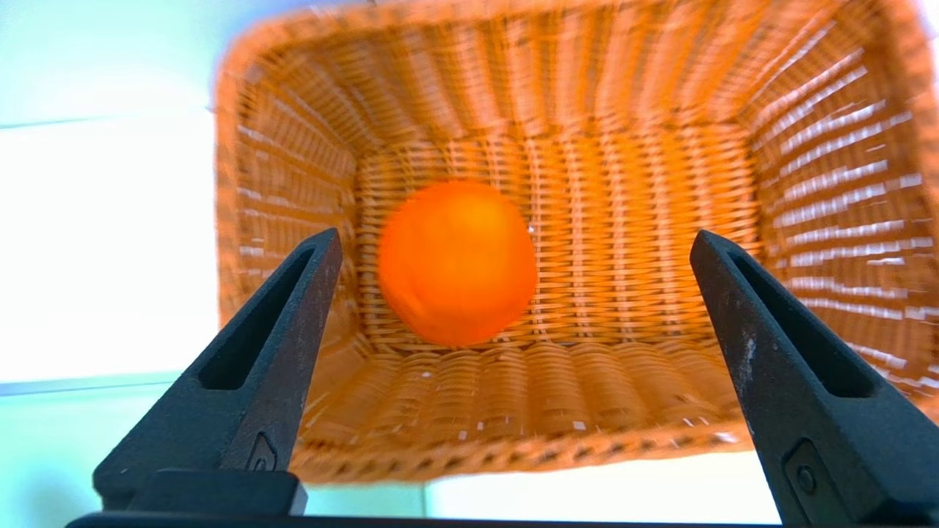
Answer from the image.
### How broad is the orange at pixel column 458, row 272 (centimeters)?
7 cm

